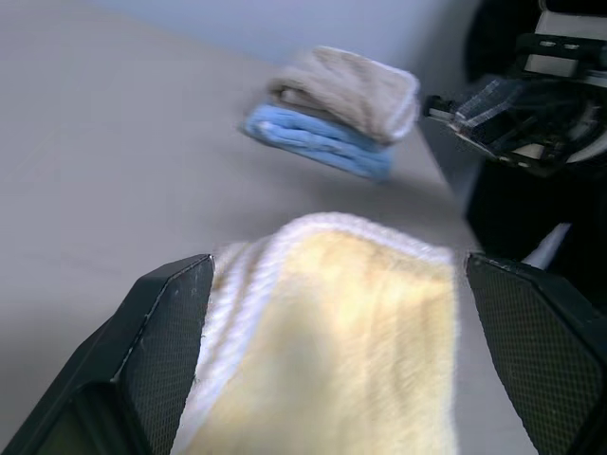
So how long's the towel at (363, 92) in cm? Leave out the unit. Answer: 15.0
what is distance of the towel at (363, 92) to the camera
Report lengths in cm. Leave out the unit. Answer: 37.1
